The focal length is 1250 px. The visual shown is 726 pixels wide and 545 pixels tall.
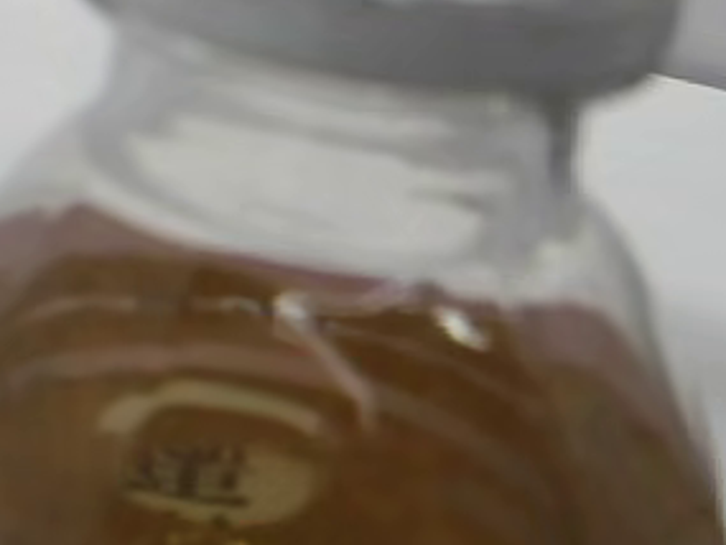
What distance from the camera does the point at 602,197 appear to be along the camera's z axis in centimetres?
41.5

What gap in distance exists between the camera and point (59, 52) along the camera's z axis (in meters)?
0.471

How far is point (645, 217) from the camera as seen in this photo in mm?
412

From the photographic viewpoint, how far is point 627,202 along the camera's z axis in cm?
41.7

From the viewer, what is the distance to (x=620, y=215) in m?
0.406

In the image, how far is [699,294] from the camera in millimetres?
377

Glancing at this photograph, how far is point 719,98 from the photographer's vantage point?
0.536 metres

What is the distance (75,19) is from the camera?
50.1cm
